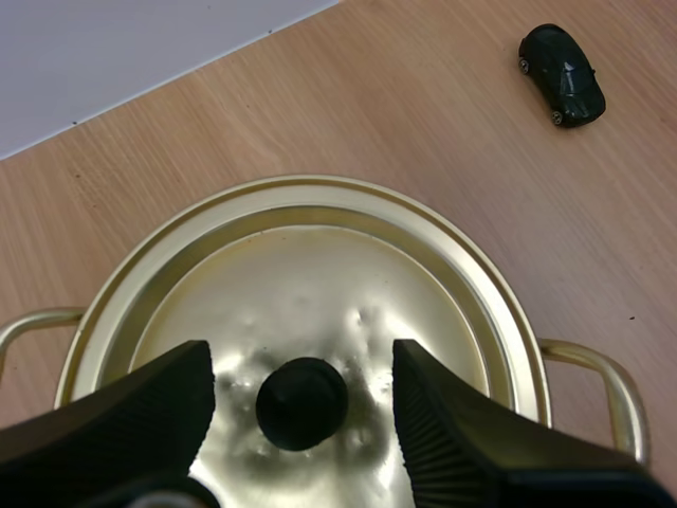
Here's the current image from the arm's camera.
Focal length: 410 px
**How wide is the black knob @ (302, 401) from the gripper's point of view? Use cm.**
3.0

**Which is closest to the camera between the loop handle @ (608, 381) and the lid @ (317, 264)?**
loop handle

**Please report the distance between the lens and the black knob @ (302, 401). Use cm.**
11.5

